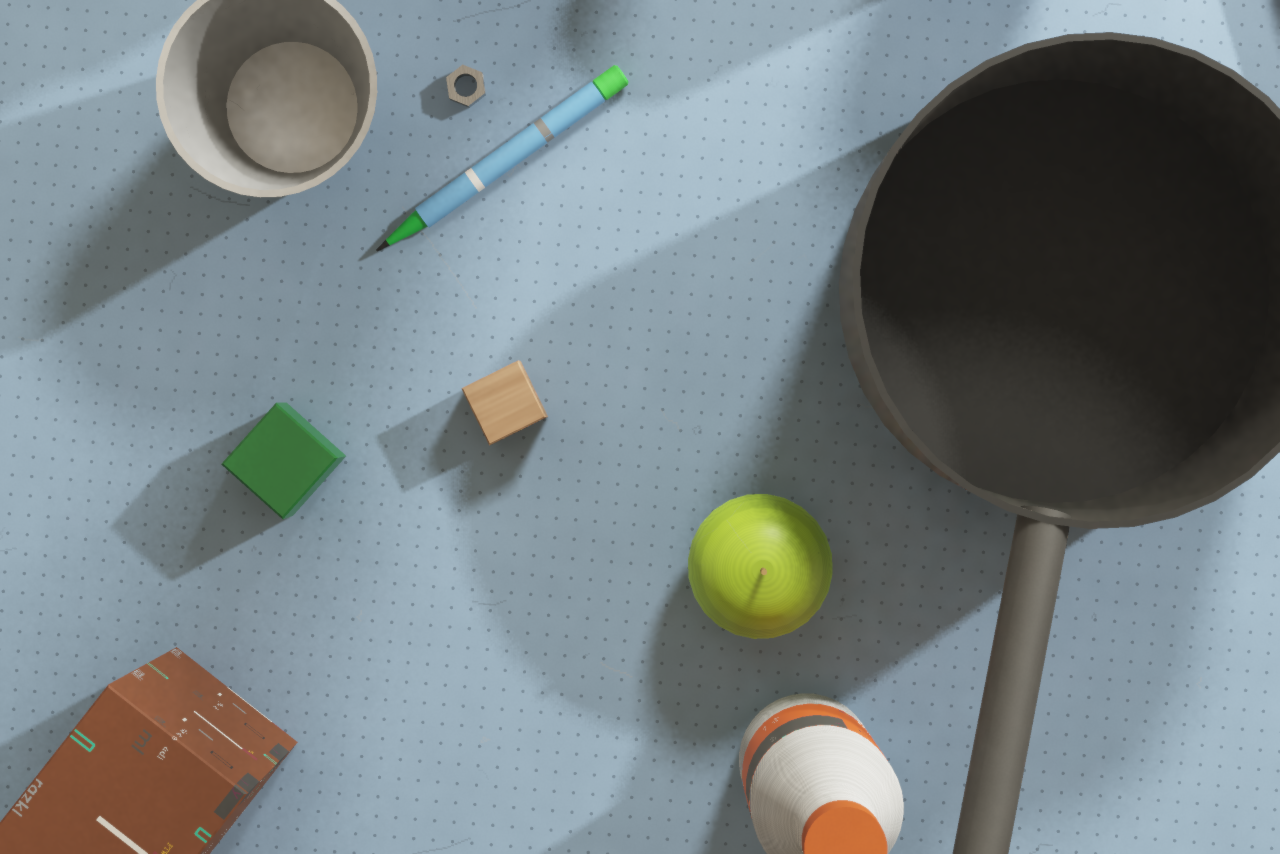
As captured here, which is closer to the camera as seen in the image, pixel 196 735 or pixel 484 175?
pixel 196 735

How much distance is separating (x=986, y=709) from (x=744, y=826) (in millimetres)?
168

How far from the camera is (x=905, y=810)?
1.193 meters

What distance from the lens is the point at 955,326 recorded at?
1186 mm

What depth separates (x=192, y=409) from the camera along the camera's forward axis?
1191mm

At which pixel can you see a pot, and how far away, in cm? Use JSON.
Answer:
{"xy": [1071, 319], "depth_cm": 118.6}

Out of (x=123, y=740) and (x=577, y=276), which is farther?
(x=577, y=276)

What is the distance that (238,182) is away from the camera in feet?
3.655

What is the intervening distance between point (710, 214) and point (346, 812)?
312mm

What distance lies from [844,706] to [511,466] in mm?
182

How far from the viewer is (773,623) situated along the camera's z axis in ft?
3.749

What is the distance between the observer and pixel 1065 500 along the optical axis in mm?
1187

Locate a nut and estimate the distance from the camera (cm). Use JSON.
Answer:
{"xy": [454, 79], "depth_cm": 118.0}

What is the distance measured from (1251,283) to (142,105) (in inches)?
19.65

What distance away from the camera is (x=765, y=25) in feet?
3.899

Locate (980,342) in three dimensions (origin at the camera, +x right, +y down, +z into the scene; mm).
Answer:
(151, -38, 1186)

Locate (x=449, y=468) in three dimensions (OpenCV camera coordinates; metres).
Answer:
(-0.085, 0.018, 1.191)

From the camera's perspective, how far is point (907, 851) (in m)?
1.193
